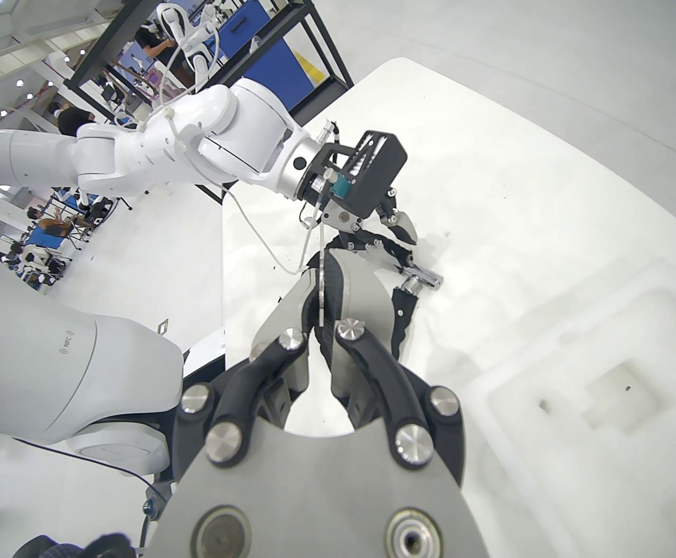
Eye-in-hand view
The distance separating the lock at [423, 275] and the surface at [178, 340] is roughly 187 cm.
Between the surface at [293, 453] and the lock at [423, 275], the one more in the foreground is the surface at [293, 453].
From the lens, the surface at [381, 180] is about 20 cm away.
